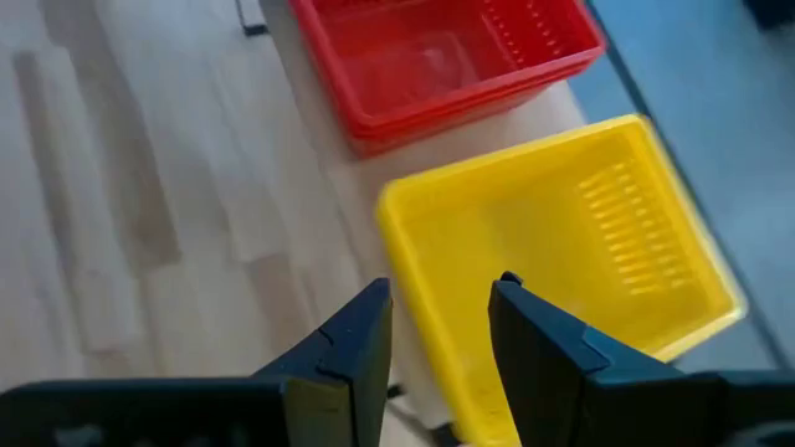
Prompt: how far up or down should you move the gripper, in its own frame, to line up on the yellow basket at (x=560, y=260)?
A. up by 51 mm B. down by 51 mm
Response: B

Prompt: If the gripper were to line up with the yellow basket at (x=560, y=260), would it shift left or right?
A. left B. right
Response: B

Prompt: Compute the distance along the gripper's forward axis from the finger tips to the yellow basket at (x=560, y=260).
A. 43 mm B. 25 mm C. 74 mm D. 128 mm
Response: D

